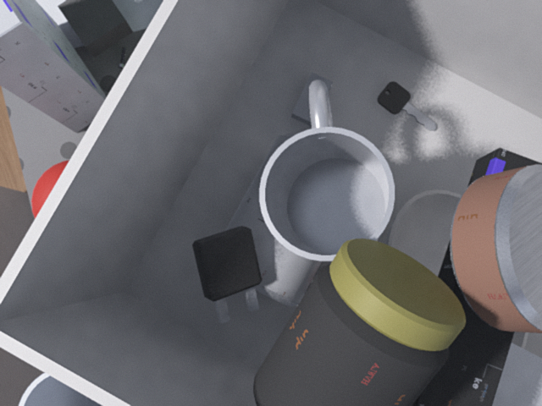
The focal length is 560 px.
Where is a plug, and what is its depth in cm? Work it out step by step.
Location: (228, 268)
Endpoints: (201, 281), (259, 268)
Apparent span = √((259 - 201)² + (281 - 268)²) = 59 px
Real span ≈ 3.9 cm
Distance from the camera = focal length × real span / apparent span = 560 × 3.9 / 59 = 37.0 cm
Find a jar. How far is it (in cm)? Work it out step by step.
Location: (362, 333)
Endpoints: (296, 308), (424, 386)
Apparent span = √((424 - 296)² + (386 - 308)²) = 150 px
Real span ≈ 6.7 cm
Distance from the camera = focal length × real span / apparent span = 560 × 6.7 / 150 = 25.0 cm
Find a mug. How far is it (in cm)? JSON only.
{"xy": [325, 186], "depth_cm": 37.6}
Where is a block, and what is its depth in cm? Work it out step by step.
Location: (96, 23)
Endpoints: (75, 32), (115, 5)
Apparent span = √((115 - 75)² + (32 - 5)²) = 48 px
Real span ≈ 3.9 cm
Distance from the camera = focal length × real span / apparent span = 560 × 3.9 / 48 = 45.5 cm
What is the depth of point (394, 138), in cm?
46.3
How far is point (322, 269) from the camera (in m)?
0.273
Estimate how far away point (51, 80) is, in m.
0.367
